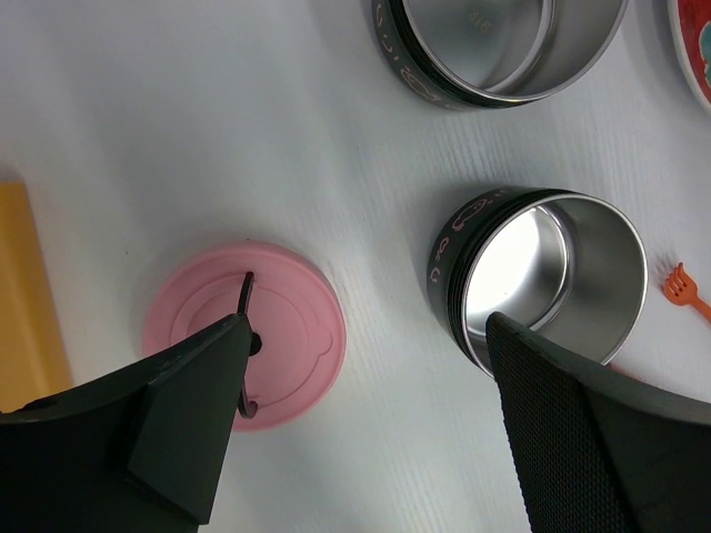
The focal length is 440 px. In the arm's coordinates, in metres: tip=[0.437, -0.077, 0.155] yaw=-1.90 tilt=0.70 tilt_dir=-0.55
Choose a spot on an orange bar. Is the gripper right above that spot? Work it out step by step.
Orange bar: at (33, 358)
Where the gripper would land: (327, 256)
Error right in the image ≈ -0.167 m
Error up in the image ≈ -0.047 m
Image right, in the arm's axes = (cos(yaw), sin(yaw)) = (cos(-1.90), sin(-1.90)) = (-0.323, -0.946)
Image up, in the arm's axes = (-sin(yaw), cos(yaw)) = (0.946, -0.323)
Move = error right * image right + error up * image up = -0.167 * (-0.323, -0.946) + (-0.047) * (0.946, -0.323) = (0.009, 0.173) m
Target = tip + move = (0.437, -0.077) + (0.009, 0.173) = (0.446, 0.096) m
Length of the move = sqrt(0.009^2 + 0.173^2) = 0.173 m
Lined up (within 0.02 m)? 0.173 >= 0.02, so no
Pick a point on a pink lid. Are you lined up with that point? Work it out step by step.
Pink lid: at (294, 313)
Where the gripper would land: (327, 256)
Error right in the image ≈ -0.022 m
Error up in the image ≈ -0.033 m
Image right, in the arm's axes = (cos(yaw), sin(yaw)) = (cos(-1.90), sin(-1.90)) = (-0.323, -0.946)
Image up, in the arm's axes = (-sin(yaw), cos(yaw)) = (0.946, -0.323)
Move = error right * image right + error up * image up = -0.022 * (-0.323, -0.946) + (-0.033) * (0.946, -0.323) = (-0.024, 0.031) m
Target = tip + move = (0.437, -0.077) + (-0.024, 0.031) = (0.413, -0.046) m
Length of the move = sqrt((-0.024)^2 + 0.031^2) = 0.039 m
Lined up (within 0.02 m)? 0.039 >= 0.02, so no
